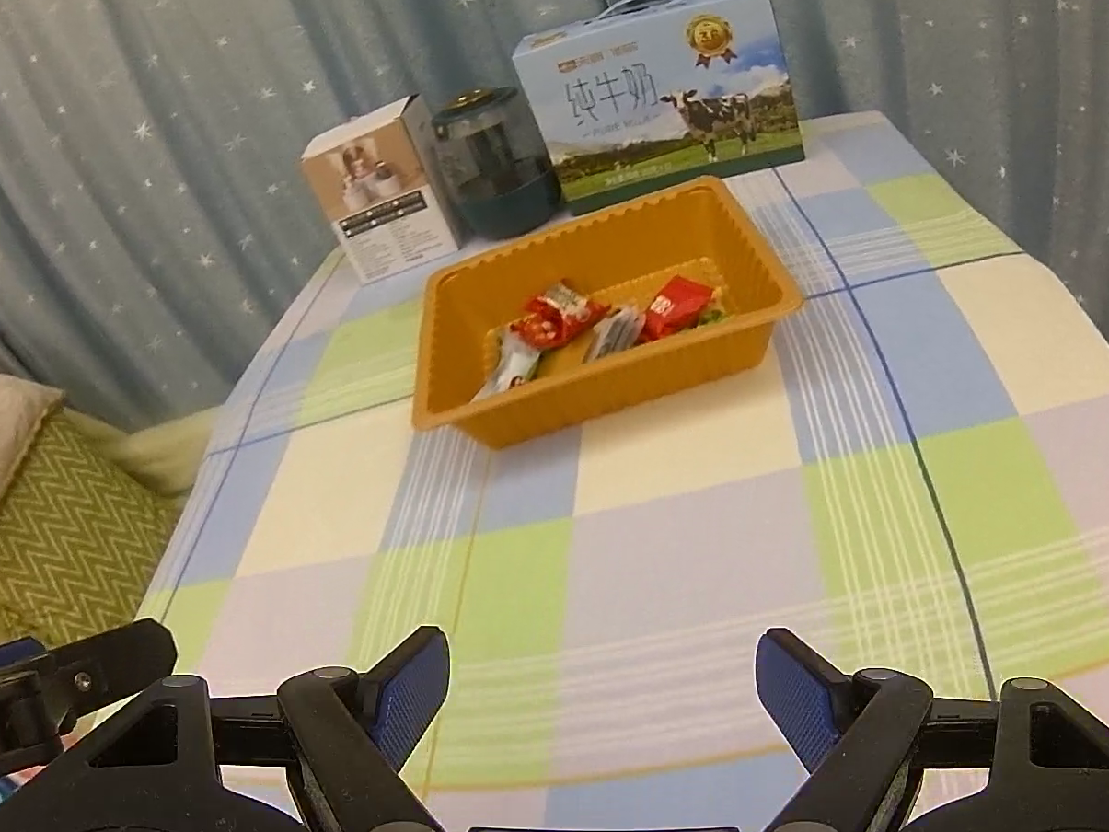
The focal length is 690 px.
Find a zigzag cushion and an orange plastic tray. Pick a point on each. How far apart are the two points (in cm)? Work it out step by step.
Zigzag cushion: pixel (67, 521), depth ≈ 94.6 cm
Orange plastic tray: pixel (753, 245), depth ≈ 46.8 cm
Gap in the image plane ≈ 108.0 cm
Depth gap = 94.6 − 46.8 = 47.8 cm
Total distance = √(gap in the image plane² + depth gap²) = √(108.0² + 47.8²) = 118.1 cm
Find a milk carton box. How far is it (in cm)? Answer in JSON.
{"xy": [661, 107], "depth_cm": 64.9}
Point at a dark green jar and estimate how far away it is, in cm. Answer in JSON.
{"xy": [495, 162], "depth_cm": 69.1}
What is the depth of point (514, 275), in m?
0.583
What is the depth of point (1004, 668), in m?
0.281
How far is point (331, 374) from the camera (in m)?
0.663
